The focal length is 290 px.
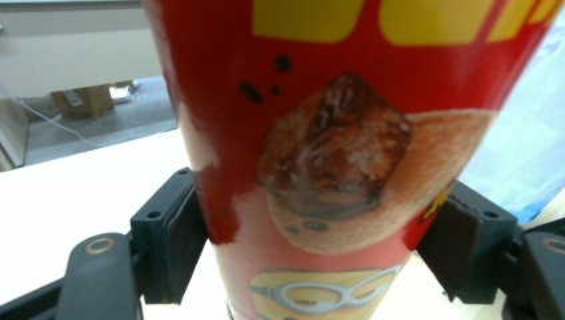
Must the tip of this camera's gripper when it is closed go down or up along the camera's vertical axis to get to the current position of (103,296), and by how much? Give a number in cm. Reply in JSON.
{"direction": "down", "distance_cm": 1.7}

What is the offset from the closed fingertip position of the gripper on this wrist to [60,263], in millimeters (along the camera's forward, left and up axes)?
(142, 207, -84)

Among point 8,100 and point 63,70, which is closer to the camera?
point 63,70

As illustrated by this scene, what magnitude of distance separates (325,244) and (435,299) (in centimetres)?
24.5

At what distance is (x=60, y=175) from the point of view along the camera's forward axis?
1.151 ft

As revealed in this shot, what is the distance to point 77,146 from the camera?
1532 millimetres

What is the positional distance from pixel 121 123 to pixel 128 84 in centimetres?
48.3

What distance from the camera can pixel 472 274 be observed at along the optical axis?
2.94 inches

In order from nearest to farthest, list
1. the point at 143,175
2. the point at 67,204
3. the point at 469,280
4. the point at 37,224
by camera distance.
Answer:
the point at 469,280
the point at 37,224
the point at 67,204
the point at 143,175

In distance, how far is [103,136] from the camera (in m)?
1.62

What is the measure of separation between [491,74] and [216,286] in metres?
0.25

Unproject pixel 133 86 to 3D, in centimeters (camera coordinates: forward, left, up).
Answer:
(216.1, 111.7, 55.8)

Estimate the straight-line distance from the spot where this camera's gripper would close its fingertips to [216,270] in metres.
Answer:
0.18

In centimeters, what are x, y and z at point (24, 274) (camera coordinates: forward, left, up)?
(24.6, 22.1, -9.7)

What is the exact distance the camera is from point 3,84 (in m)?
1.20

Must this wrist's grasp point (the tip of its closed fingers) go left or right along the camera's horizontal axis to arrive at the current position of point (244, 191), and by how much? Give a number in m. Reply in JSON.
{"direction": "left", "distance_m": 0.017}

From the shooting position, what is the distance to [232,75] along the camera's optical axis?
0.135 feet

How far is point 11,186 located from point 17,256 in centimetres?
11.8

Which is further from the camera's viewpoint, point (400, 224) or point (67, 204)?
point (67, 204)

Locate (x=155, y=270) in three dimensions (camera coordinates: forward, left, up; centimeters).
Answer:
(7.2, 3.2, -2.8)

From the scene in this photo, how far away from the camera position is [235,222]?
6.3 centimetres

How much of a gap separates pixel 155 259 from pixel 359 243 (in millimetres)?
49

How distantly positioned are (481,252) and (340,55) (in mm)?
67

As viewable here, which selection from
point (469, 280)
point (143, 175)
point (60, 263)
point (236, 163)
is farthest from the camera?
point (143, 175)

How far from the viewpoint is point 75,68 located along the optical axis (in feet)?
4.26

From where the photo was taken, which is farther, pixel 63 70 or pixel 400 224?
pixel 63 70

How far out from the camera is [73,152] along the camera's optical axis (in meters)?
1.48
